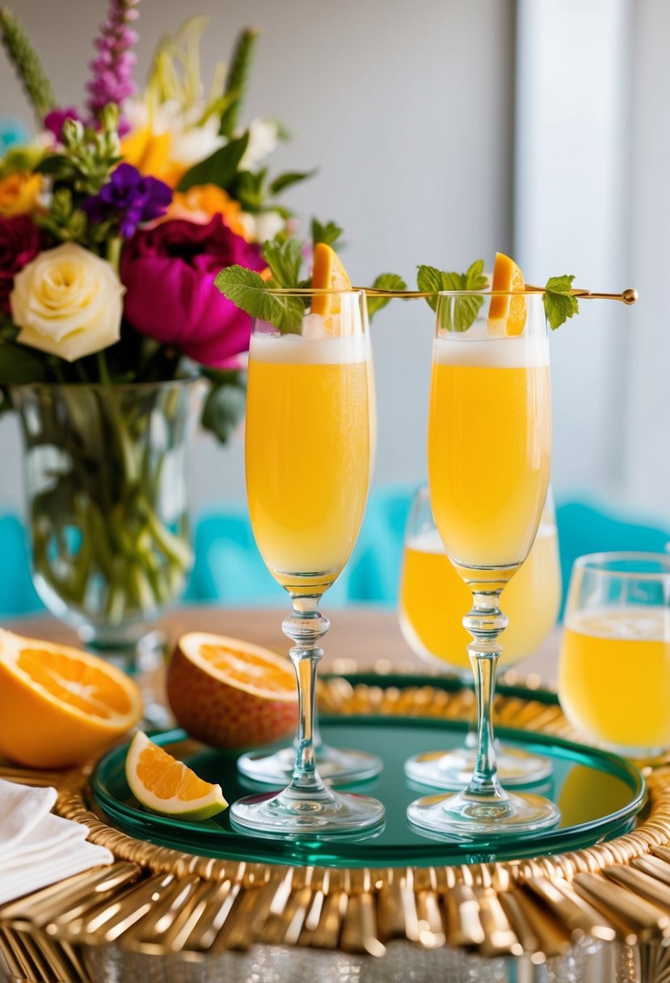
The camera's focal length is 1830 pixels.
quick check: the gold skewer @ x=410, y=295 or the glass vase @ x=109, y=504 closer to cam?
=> Looking at the gold skewer @ x=410, y=295 and the glass vase @ x=109, y=504, what sits nearer the lens is the gold skewer.
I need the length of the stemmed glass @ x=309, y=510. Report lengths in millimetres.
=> The object referred to as the stemmed glass @ x=309, y=510 is roughly 214 mm long.
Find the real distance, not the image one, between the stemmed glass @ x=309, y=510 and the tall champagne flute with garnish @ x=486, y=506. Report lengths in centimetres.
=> The estimated distance from the tall champagne flute with garnish @ x=486, y=506 to the stemmed glass @ x=309, y=510 is 7.0 cm.
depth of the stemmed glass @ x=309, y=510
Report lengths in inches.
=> In camera coordinates, the stemmed glass @ x=309, y=510 has a depth of 28.8 in.
